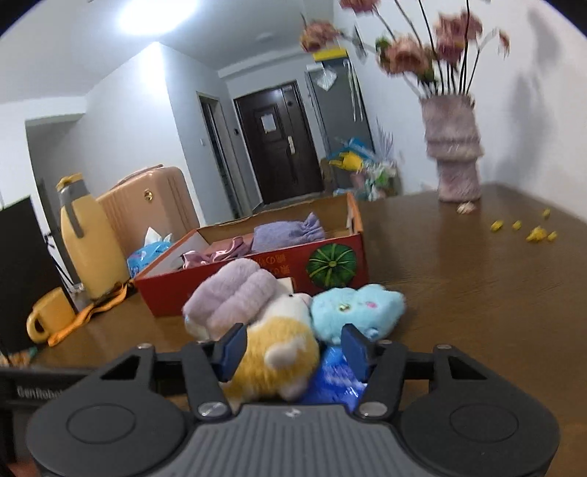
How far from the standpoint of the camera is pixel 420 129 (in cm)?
118.5

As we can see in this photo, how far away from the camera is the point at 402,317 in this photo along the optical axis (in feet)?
0.83

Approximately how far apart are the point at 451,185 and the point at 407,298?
38.1cm

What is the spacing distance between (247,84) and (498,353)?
5.17 metres

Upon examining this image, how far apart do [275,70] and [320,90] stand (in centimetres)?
204.7

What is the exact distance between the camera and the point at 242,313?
0.22 meters

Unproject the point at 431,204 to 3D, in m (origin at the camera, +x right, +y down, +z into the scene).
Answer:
(0.303, -0.134, 0.541)

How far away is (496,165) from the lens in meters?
0.59

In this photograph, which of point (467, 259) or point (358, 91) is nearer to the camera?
point (467, 259)

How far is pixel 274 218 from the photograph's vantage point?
52.2 cm

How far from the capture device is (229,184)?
12.475ft

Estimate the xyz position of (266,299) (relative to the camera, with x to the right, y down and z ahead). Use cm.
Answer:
(-2.6, 3.2, 24.6)

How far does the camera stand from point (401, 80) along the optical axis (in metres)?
1.18

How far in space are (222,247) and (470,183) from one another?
1.767ft

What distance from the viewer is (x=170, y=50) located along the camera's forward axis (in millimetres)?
2296

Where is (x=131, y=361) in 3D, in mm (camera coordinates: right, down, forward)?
(-52, 31, 72)

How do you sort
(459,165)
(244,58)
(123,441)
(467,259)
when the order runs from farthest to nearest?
(244,58) → (459,165) → (467,259) → (123,441)

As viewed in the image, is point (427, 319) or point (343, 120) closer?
point (427, 319)

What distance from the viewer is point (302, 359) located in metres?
0.18

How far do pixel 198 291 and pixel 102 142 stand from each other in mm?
3669

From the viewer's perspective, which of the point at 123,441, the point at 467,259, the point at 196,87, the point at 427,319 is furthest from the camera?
the point at 196,87

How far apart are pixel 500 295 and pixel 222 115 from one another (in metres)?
4.49

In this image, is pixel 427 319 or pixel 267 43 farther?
pixel 267 43
